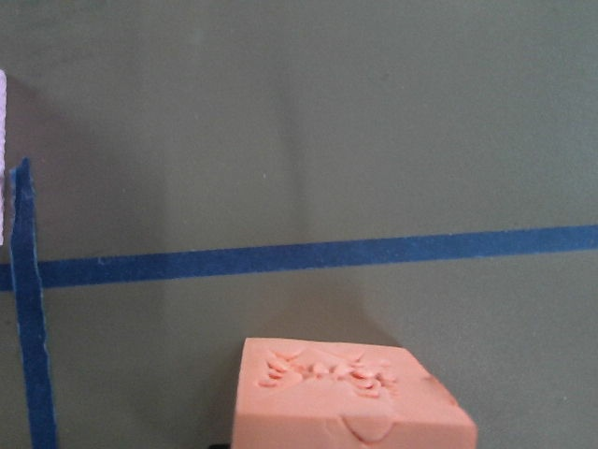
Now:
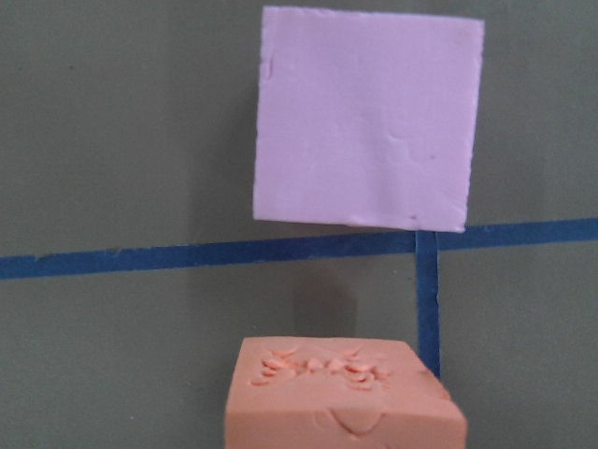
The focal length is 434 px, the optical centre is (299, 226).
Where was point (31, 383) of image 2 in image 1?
out of view
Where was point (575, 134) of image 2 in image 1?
[201, 150]
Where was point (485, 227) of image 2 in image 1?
[98, 260]
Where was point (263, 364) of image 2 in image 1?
moved
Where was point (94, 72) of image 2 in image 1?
out of view
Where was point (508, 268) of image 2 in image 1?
[130, 309]
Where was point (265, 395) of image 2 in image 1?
moved
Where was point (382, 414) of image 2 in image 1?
moved
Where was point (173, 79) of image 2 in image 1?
out of view
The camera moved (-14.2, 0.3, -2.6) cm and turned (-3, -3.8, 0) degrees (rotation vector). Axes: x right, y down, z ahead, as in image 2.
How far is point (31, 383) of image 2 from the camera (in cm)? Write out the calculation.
Match in image 1: out of view, so can't triangulate
Estimated depth ≈ 19.1 cm
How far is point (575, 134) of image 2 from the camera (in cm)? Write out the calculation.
Match in image 1: (201, 150)
Lens distortion: small
Corrected for the turn = (201, 150) rotated by (3, 3.8, 0) degrees = (230, 127)
Parallax in x = 230 - 575 = -345 px
Pixels from centre = 230 - 299 = -69 px
Depth = (focal length · move right - pixels from centre · move ahead) / parallax = (434 · (-14.2) - (-69) · (-2.6)) / (-345) = (-6162.8 - 179.4) / (-345) = -6342.2 / (-345) = 18.4 cm
